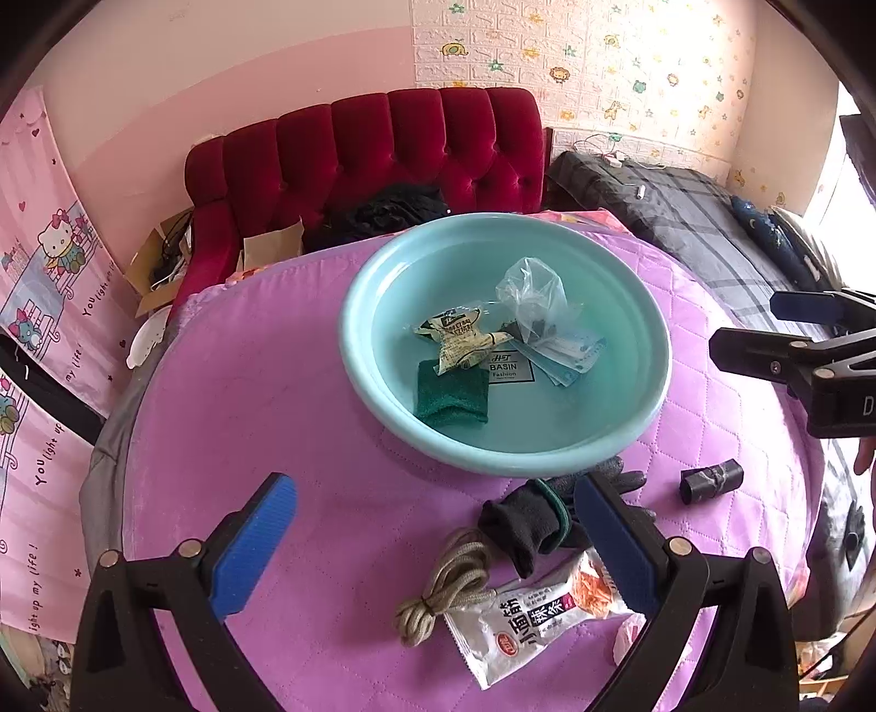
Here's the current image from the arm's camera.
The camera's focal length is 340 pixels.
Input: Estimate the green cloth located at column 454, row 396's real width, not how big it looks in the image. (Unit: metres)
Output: Around 0.065 metres, I'd say.
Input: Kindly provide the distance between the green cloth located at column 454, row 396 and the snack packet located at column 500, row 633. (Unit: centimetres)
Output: Approximately 20.1 centimetres.
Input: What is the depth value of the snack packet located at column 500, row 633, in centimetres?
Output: Roughly 19.0 centimetres from the viewpoint.
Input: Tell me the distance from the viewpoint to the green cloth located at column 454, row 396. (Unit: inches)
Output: Around 11.6 inches.
